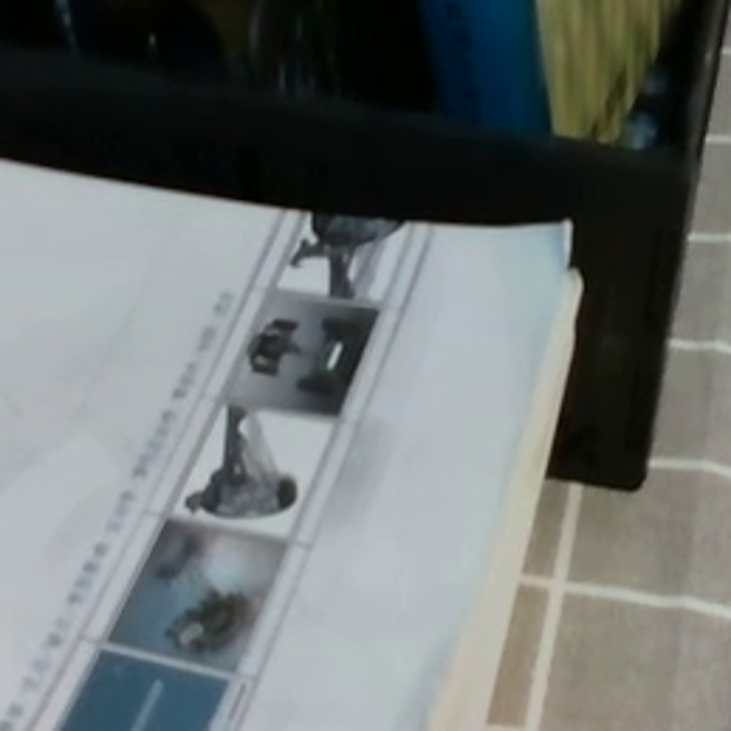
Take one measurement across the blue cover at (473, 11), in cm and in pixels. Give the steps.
Actual span ≈ 2.4 cm
Edges: (426, 18), (535, 2)
Span in pixels = √((535 − 426)² + (18 − 2)²) = 110 px
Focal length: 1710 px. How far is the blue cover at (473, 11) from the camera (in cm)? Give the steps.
Depth = focal length × actual span / span in pixels = 1710 × 2.4 / 110 = 37.3 cm
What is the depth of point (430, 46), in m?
0.37
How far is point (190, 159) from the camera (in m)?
0.33
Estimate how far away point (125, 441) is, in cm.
28.9
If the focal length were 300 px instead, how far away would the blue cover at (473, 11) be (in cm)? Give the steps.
Depth = focal length × actual span / span in pixels = 300 × 2.4 / 110 = 6.5 cm
